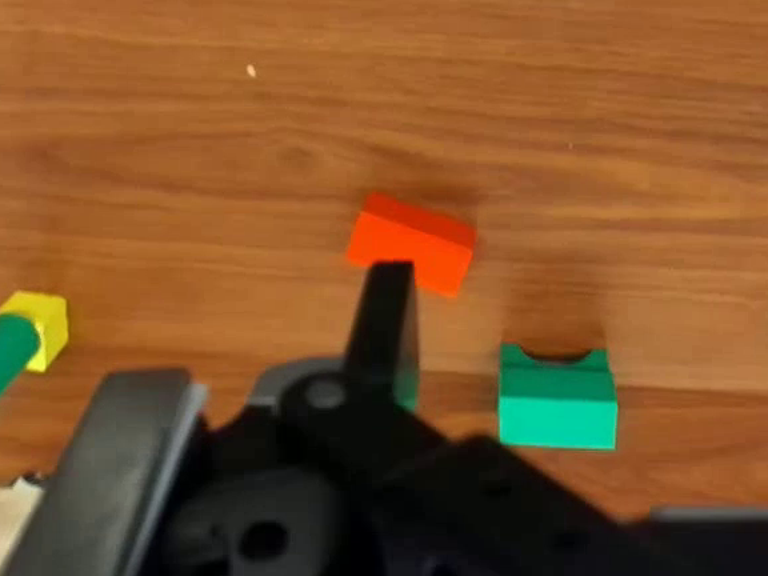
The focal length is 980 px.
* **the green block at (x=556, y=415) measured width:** 6.0 centimetres
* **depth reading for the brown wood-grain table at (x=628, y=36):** 48.1 centimetres
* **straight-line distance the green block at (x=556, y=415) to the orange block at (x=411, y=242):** 11.5 centimetres
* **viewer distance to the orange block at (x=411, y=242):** 50.1 centimetres
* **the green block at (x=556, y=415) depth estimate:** 49.4 centimetres
